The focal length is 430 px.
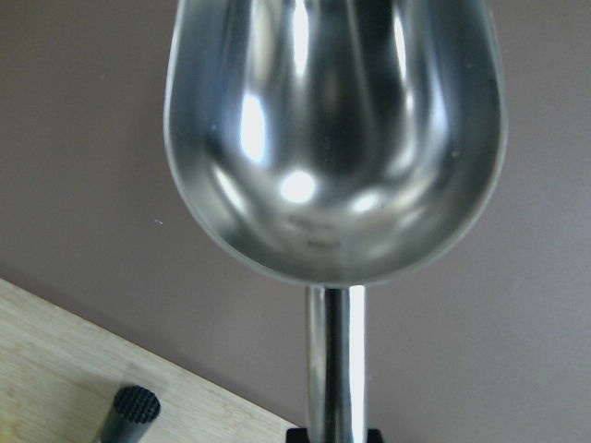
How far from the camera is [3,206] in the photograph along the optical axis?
283 mm

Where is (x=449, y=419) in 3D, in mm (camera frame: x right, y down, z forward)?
(115, 151, 322)

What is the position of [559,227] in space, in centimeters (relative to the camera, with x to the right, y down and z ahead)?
(17.5, 0.5, 28.4)

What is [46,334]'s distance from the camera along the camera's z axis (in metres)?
0.290

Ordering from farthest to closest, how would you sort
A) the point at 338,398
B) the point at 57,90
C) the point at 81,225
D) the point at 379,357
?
the point at 379,357 → the point at 81,225 → the point at 57,90 → the point at 338,398

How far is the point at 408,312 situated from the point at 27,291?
0.268 meters

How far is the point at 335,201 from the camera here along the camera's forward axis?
11.1cm

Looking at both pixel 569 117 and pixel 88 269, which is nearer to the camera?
pixel 569 117

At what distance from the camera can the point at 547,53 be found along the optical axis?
0.848 ft

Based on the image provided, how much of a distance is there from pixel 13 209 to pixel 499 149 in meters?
0.293

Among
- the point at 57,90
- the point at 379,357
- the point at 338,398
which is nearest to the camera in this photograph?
the point at 338,398

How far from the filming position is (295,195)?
112mm

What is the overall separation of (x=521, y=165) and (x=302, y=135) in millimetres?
215

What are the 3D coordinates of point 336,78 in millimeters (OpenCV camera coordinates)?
(11, -38, 115)

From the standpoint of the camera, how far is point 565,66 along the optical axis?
0.260 metres

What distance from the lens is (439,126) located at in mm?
118

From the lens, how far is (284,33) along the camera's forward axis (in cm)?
11.8

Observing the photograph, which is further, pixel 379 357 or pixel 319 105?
pixel 379 357

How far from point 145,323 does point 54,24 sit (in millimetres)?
201

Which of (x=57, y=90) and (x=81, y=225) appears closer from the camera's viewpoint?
(x=57, y=90)

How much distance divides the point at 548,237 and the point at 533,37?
12.8 centimetres

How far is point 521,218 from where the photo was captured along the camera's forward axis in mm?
283

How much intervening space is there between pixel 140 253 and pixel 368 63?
226 mm
